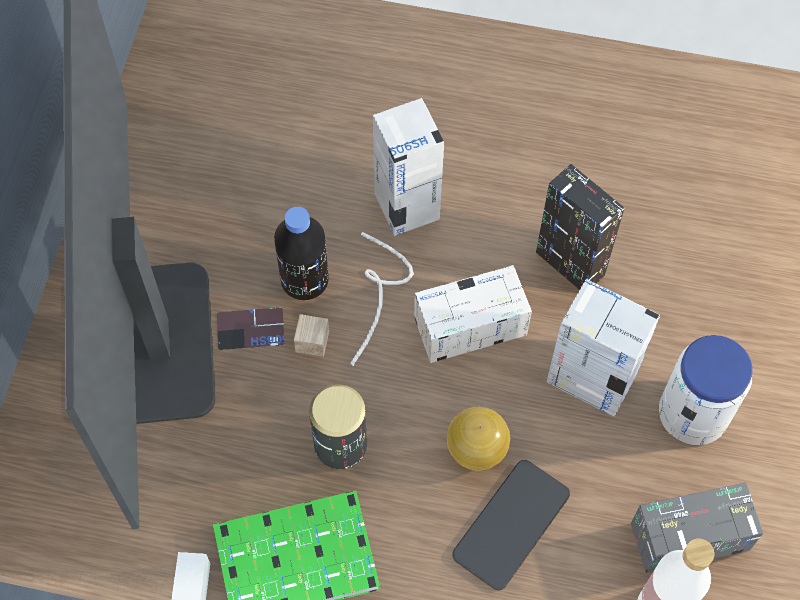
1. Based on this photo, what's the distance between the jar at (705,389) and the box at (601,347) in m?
Close to 0.13 m.
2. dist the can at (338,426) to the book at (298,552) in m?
Roughly 0.17 m in a straight line.
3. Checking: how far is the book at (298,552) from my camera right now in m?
I'd say 1.68 m.
